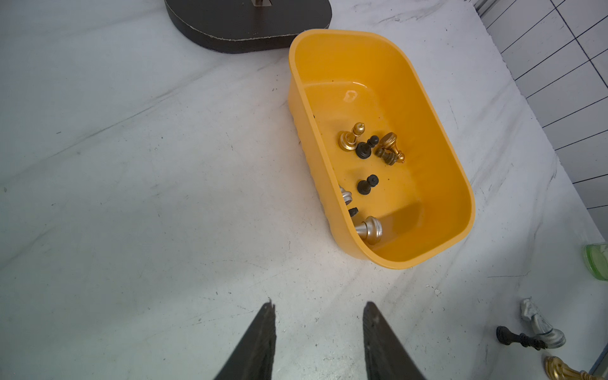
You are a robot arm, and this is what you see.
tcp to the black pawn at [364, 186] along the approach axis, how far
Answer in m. 0.162
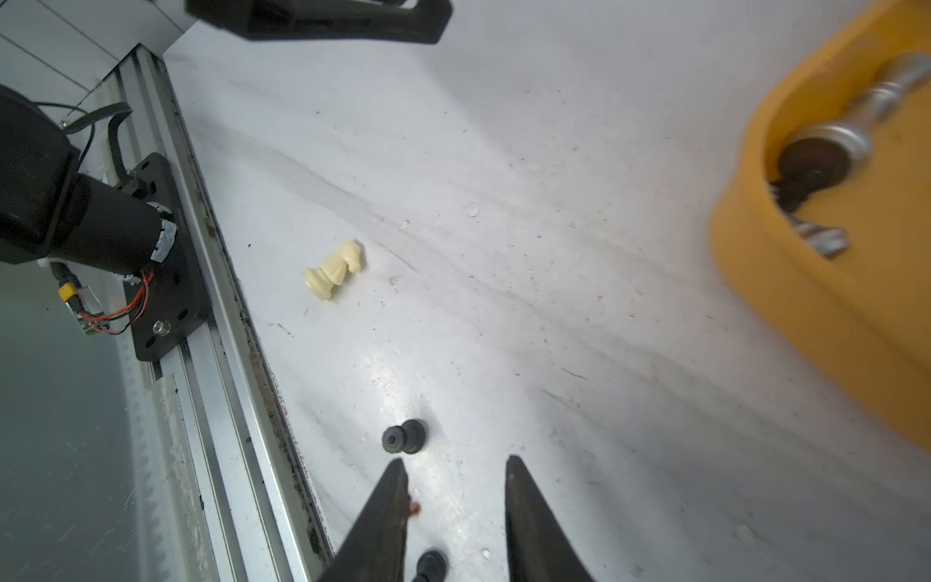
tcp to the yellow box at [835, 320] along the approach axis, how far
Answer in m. 0.035
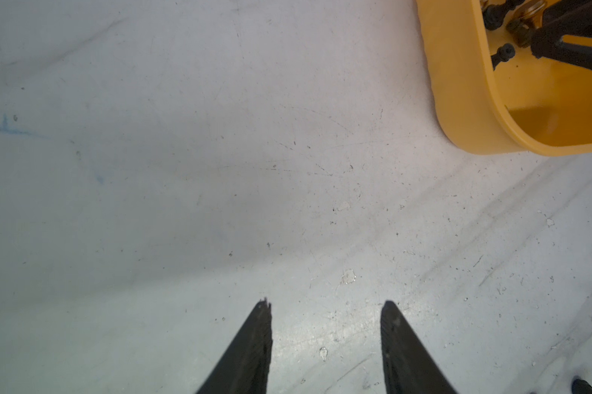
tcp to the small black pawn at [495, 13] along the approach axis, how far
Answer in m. 0.195
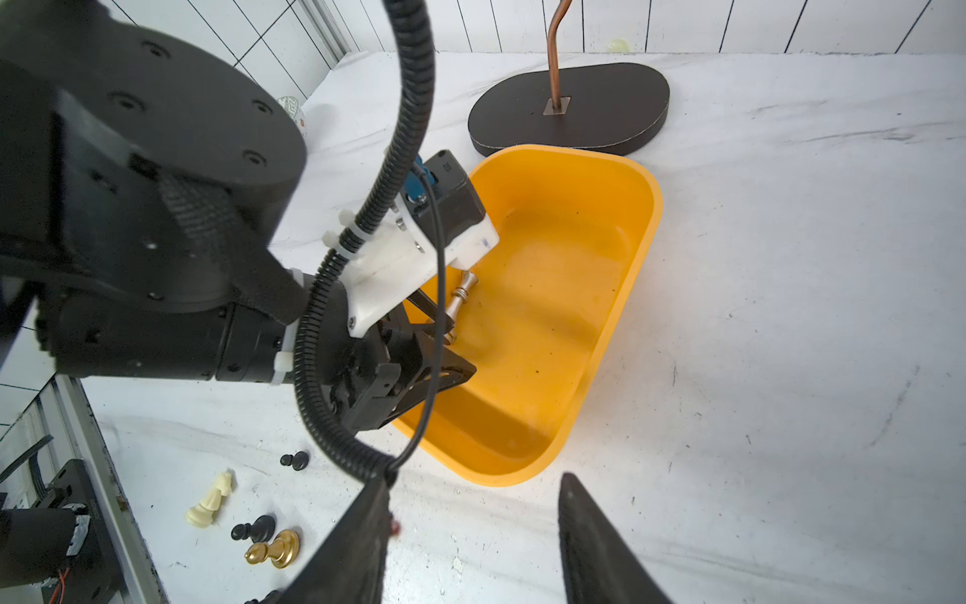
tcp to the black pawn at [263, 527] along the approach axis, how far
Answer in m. 0.118
